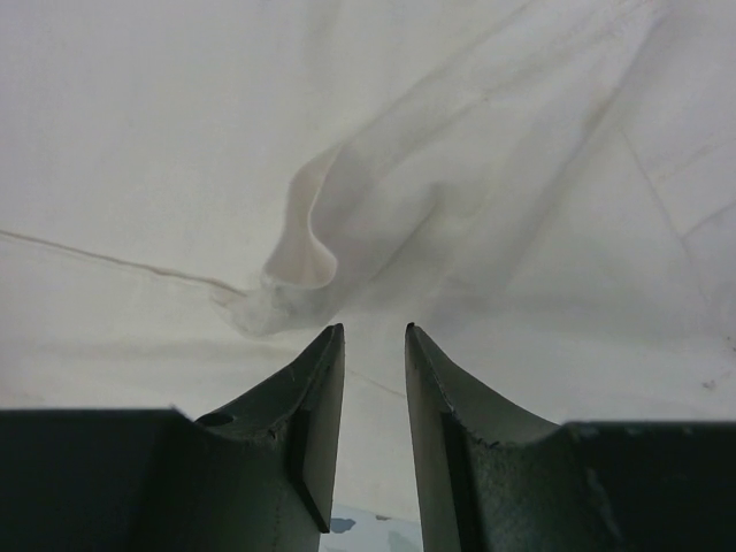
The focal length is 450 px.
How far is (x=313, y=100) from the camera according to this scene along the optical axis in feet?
0.608

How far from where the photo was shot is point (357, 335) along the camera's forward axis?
214 mm

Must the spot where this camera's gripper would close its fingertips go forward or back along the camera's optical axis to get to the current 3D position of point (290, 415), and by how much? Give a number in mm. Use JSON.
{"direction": "back", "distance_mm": 73}

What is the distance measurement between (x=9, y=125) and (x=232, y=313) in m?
0.147

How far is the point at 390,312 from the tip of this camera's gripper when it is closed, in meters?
0.058

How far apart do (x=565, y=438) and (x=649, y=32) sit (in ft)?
0.562

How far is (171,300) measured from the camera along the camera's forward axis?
23.3 cm

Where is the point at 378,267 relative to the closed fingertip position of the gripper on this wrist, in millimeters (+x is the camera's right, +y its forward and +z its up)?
(2, 50, 25)

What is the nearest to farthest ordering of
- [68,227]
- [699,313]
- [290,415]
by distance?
[290,415], [699,313], [68,227]

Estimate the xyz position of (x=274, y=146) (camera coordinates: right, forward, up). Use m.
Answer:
(-0.045, 0.195, 0.059)

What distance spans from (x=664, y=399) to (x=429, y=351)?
0.434ft

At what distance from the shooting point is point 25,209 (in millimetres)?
239

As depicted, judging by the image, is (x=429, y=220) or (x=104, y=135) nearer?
(x=429, y=220)

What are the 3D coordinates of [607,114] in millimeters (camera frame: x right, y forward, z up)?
(83, 162, 61)

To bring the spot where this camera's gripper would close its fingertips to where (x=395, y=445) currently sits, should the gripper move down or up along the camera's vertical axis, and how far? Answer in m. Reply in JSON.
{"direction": "down", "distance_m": 0.064}

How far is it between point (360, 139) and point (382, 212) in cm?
3.1

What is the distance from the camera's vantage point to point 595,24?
154 millimetres

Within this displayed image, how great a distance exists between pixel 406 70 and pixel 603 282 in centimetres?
11.4

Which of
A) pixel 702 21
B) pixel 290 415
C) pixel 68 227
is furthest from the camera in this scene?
pixel 68 227

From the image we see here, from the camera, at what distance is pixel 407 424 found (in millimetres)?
223

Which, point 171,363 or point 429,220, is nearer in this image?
point 429,220

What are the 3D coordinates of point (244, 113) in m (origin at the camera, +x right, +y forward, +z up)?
(-0.057, 0.194, 0.073)

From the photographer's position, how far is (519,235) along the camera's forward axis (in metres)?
0.182

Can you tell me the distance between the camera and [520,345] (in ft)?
0.644

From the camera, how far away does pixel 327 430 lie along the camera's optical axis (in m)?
0.103

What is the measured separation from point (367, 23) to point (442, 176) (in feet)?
0.212

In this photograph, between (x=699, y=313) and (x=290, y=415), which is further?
(x=699, y=313)
